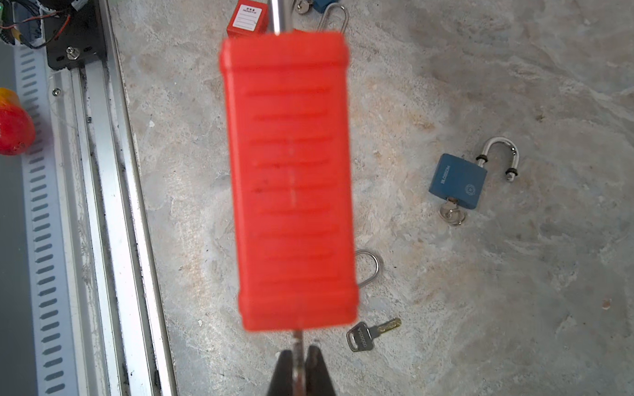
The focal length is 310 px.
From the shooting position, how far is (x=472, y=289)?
312 mm

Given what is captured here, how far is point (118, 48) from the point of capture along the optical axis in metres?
0.373

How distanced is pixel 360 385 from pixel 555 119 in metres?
0.323

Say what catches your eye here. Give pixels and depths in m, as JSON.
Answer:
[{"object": "key", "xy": [299, 370], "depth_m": 0.084}, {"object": "blue padlock", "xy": [458, 180], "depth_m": 0.317}]

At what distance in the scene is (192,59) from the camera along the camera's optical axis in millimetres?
369

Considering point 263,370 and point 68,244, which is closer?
point 263,370

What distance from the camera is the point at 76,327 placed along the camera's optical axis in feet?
0.978

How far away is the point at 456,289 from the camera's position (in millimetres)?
312

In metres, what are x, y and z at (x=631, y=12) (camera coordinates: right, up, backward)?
(0.351, 0.197, -0.377)

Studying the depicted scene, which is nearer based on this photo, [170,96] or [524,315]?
[524,315]

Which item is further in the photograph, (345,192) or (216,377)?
(216,377)

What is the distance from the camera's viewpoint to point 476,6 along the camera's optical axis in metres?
0.381

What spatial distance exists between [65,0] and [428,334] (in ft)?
1.796

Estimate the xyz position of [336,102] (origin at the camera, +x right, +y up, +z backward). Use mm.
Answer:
(3, 18, -63)

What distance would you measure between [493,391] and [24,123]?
53.6 centimetres

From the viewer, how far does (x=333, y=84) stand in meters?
0.062

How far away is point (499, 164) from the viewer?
339 mm
